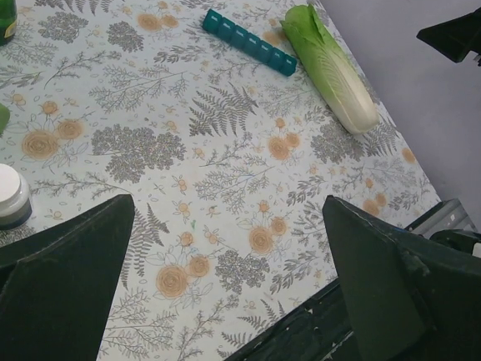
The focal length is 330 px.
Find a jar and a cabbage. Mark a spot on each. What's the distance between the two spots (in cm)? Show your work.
Jar: at (0, 189), depth ≈ 29.0 cm
Cabbage: at (332, 72), depth ≈ 64.3 cm
Offset across the image ≈ 45.3 cm
Depth offset = 64.3 − 29.0 = 35.3 cm
Total distance = √(offset across the image² + depth offset²) = √(45.3² + 35.3²) = 57.4 cm
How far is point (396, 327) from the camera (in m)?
0.084
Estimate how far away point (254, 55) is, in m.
0.639
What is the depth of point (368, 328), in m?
0.102
